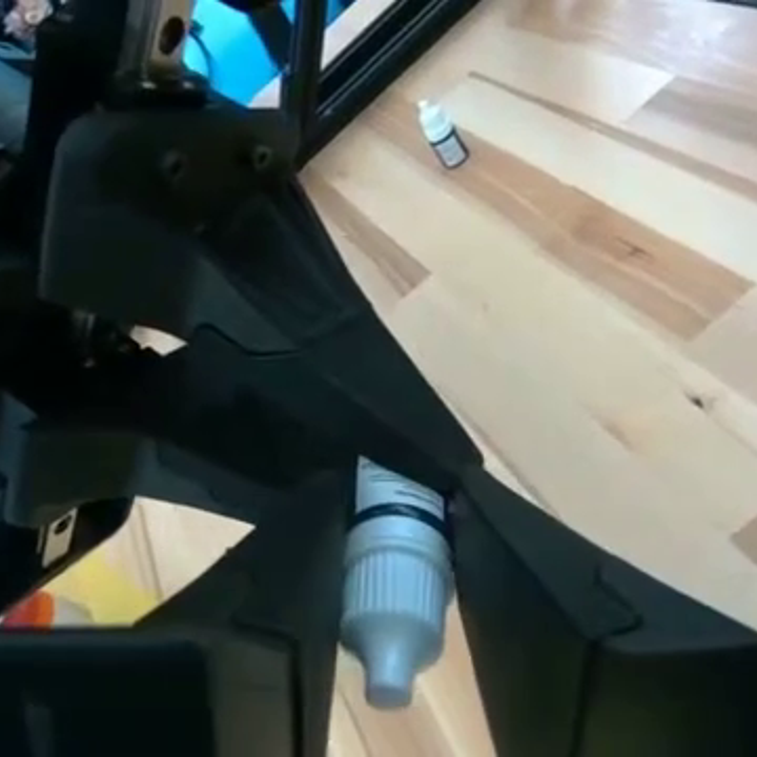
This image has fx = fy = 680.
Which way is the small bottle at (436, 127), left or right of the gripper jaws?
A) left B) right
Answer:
B
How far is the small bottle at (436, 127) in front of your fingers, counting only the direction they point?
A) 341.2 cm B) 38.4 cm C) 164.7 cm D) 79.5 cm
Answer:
B
